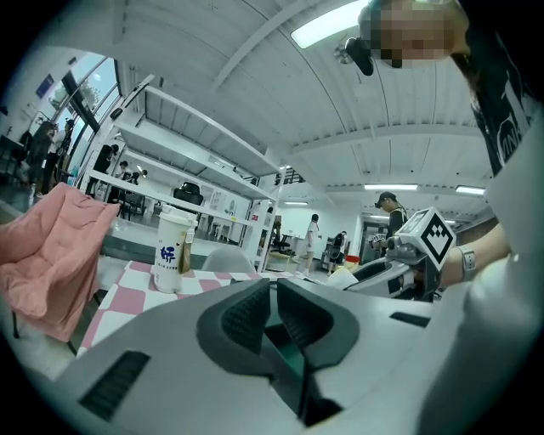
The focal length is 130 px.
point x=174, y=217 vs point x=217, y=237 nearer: point x=174, y=217
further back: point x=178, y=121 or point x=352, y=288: point x=178, y=121
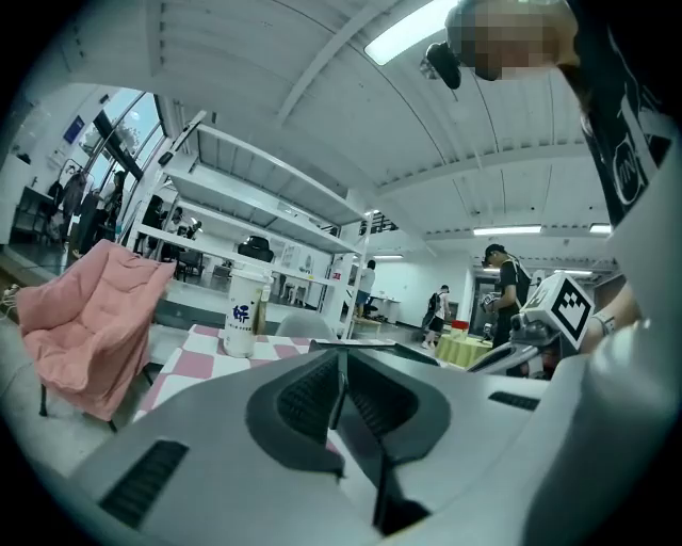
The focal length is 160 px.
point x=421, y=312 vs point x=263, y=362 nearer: point x=263, y=362
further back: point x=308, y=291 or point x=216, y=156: point x=308, y=291
